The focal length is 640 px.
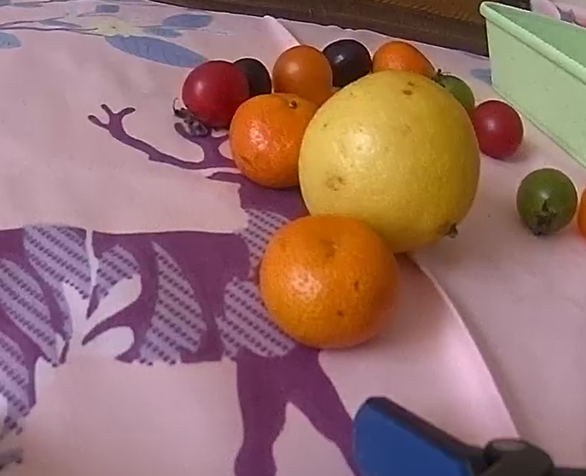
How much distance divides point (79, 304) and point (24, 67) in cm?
17.5

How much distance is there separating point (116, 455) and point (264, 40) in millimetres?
316

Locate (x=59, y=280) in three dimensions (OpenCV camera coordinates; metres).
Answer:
(-0.070, 0.013, 0.181)

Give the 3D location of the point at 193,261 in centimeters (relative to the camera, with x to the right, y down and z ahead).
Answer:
(-3.2, 0.8, 20.3)

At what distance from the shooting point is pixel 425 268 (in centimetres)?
21.9

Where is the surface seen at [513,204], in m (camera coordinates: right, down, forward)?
(0.104, -0.016, 0.285)

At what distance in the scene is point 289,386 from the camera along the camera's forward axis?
17.3 cm

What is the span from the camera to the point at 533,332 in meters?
0.215

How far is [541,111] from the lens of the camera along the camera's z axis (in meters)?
0.371

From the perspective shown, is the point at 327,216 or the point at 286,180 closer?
the point at 327,216

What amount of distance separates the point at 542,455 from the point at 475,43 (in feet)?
1.584

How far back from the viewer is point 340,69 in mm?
345

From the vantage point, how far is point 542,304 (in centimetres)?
22.9

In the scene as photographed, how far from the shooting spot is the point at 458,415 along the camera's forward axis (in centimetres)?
17.5

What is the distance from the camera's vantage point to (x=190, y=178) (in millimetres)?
242

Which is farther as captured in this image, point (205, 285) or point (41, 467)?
point (205, 285)

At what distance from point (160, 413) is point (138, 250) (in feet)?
0.204

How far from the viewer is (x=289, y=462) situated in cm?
15.3

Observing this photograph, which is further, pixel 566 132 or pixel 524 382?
pixel 566 132

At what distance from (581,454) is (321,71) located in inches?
8.13

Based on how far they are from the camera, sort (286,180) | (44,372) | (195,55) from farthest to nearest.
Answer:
(195,55) > (286,180) > (44,372)

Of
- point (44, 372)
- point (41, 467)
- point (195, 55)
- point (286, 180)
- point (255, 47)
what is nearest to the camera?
point (41, 467)

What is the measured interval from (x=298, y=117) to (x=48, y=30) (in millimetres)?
200
